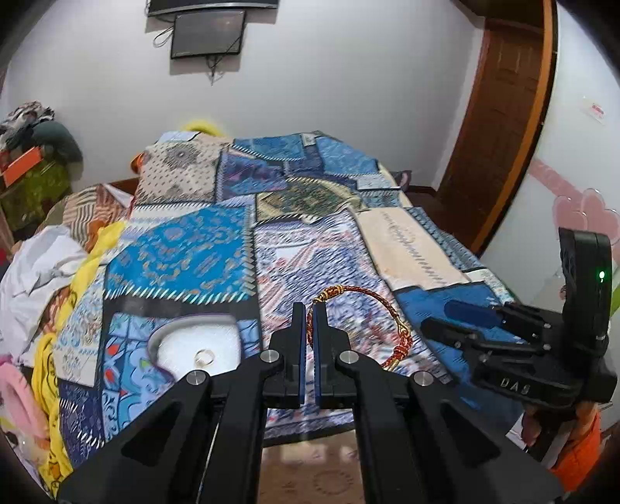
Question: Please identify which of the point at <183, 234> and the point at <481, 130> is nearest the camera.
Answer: the point at <183, 234>

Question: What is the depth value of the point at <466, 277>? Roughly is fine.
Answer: 33 cm

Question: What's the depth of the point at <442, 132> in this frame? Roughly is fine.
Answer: 174 cm

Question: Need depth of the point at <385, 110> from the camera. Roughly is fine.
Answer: 148 cm

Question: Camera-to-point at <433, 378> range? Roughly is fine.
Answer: 6 cm

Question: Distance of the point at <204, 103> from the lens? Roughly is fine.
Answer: 111 cm

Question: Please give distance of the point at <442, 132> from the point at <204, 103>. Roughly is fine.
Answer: 194 cm

